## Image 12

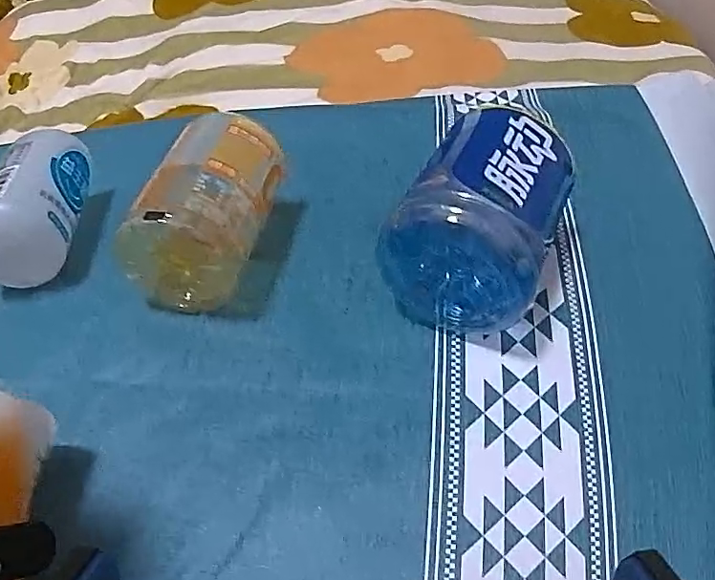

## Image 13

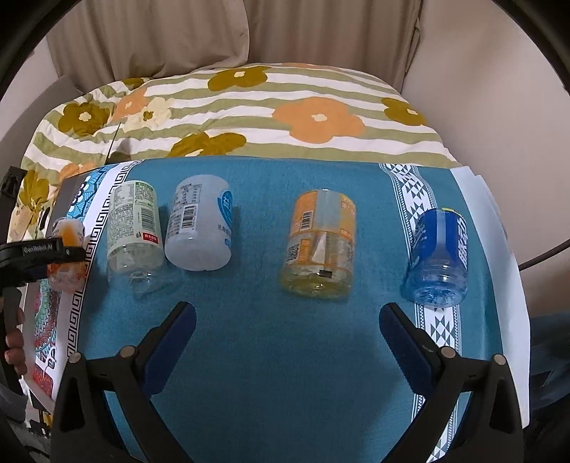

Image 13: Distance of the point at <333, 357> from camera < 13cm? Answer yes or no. No.
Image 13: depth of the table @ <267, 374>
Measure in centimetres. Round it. 17cm.
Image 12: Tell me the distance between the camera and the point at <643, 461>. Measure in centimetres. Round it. 20cm.
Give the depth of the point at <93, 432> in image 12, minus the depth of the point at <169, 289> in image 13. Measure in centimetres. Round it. 4cm.
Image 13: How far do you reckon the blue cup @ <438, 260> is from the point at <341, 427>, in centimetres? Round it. 18cm.
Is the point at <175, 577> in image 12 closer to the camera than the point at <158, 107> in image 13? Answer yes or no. Yes.
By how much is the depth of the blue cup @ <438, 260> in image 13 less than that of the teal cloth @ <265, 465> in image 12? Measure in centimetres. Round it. 6cm.
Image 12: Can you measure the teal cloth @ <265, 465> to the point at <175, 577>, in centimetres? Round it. 6cm.
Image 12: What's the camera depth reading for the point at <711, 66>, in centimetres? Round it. 67cm.
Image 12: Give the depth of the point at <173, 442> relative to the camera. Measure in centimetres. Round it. 23cm.
